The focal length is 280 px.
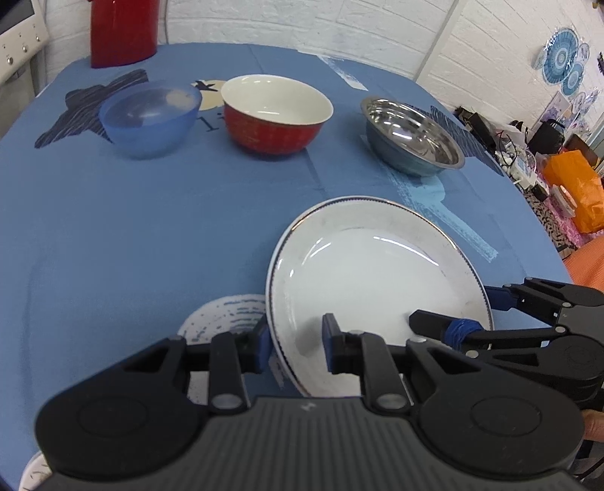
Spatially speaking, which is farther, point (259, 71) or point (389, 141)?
point (259, 71)

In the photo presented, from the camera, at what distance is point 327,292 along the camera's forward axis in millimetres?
185

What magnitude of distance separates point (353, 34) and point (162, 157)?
1.922ft

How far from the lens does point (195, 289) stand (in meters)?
0.172

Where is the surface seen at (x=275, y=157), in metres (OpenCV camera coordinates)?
(-0.036, -0.093, 0.267)

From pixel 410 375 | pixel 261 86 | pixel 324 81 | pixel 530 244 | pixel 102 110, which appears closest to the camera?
pixel 410 375

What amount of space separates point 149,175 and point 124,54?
1.146 ft

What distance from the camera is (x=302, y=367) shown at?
142mm

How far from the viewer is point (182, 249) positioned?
184mm

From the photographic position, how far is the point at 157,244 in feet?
0.590

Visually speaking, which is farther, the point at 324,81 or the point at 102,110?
the point at 324,81

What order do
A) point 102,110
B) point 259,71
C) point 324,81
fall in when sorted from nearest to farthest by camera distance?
1. point 102,110
2. point 259,71
3. point 324,81

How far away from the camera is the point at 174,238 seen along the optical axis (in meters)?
0.187

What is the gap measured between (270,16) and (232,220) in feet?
1.766

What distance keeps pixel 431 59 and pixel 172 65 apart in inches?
26.74

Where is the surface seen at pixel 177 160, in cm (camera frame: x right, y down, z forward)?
(-12.4, -8.4, 23.0)

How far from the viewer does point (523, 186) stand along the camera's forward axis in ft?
2.310

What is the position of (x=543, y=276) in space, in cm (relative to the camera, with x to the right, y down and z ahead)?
(34.2, 3.7, 31.1)

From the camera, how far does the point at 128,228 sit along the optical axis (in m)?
0.179

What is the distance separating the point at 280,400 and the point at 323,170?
24.6 cm

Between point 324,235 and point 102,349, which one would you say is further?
point 324,235

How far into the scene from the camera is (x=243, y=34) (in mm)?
466

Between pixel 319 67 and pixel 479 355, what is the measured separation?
0.560 meters
